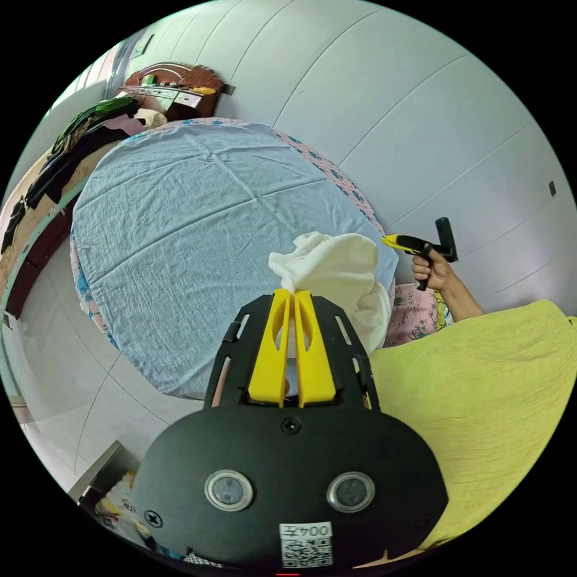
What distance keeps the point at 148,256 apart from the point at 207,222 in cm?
22.8

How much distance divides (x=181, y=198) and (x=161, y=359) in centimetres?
54.8

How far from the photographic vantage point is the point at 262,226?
622mm

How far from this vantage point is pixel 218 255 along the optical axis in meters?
0.51

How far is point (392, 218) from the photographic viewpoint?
125.5 cm

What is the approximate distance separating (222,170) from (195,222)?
340mm

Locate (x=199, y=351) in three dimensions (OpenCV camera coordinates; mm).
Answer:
(-245, 153, 396)

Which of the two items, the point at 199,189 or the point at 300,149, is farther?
the point at 300,149

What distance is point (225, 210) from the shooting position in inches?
22.41

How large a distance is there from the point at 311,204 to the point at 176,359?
88.1cm

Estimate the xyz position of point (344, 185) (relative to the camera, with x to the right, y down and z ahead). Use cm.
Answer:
(40.0, -82.0, 110.9)

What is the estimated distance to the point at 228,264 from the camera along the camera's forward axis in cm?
51.4

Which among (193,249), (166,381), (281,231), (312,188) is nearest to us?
(166,381)

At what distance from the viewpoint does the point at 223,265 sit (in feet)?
1.66

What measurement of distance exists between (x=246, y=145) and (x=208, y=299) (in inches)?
37.81

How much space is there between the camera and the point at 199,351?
15.58 inches

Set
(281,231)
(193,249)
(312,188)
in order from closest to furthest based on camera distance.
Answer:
(193,249) → (281,231) → (312,188)

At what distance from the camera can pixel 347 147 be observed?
1049 mm

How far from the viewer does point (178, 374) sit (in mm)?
348

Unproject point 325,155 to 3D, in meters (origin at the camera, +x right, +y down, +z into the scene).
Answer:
(0.295, -1.194, 1.179)

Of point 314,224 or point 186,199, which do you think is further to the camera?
point 314,224

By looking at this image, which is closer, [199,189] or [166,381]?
[166,381]

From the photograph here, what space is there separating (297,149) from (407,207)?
100.3 centimetres
